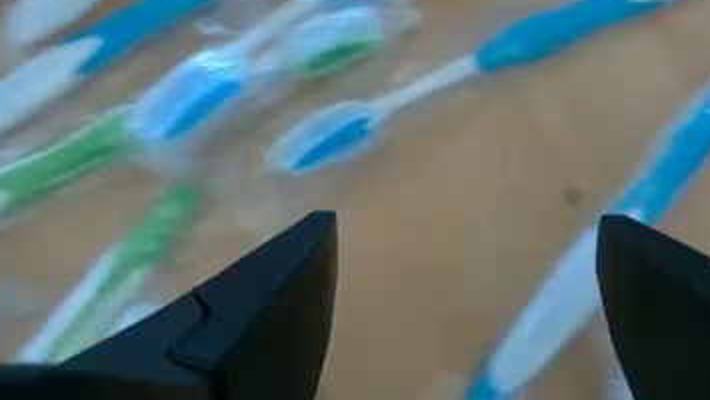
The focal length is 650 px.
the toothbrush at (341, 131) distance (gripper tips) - 0.075m
